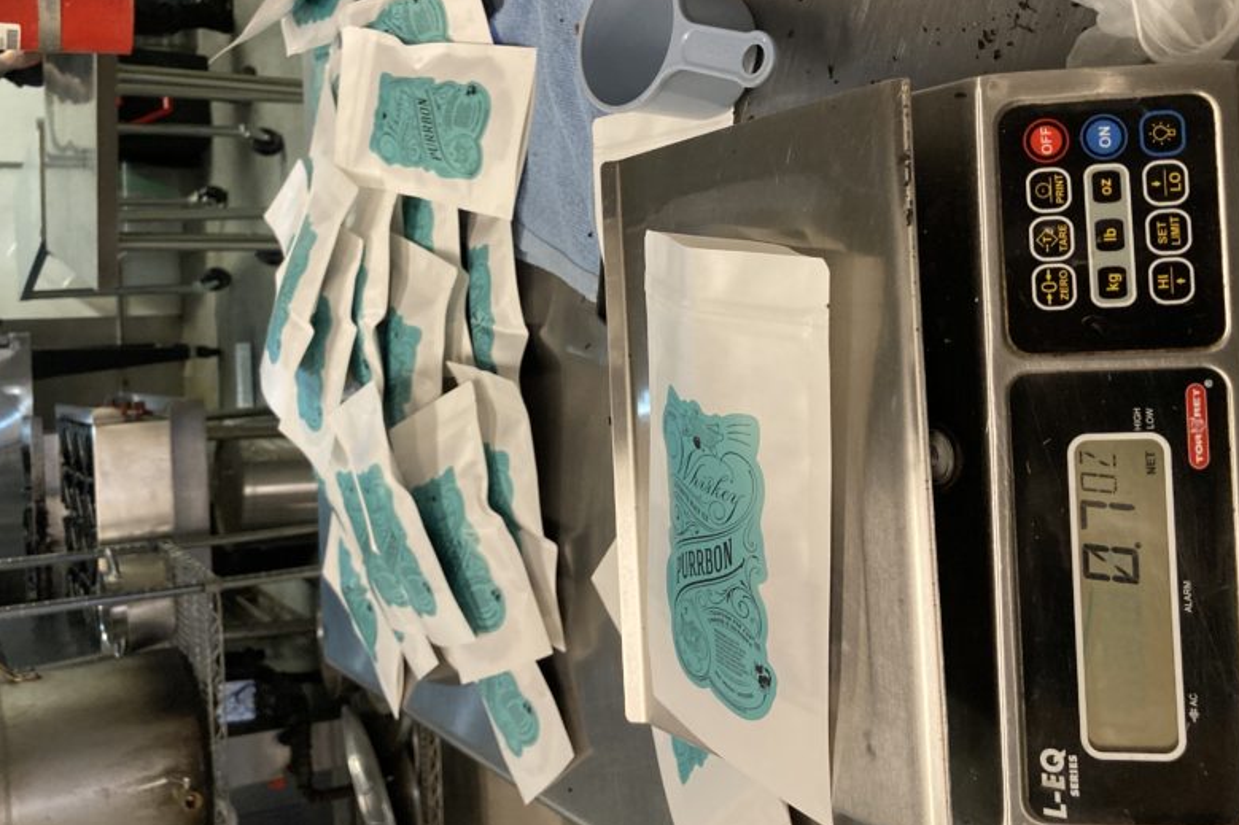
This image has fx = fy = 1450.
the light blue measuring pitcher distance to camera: 22.3 inches
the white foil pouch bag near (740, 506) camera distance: 18.3 inches
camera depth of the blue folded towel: 29.1 inches
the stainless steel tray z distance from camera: 16.5 inches
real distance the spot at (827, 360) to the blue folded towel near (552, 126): 13.2 inches
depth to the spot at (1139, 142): 16.0 inches
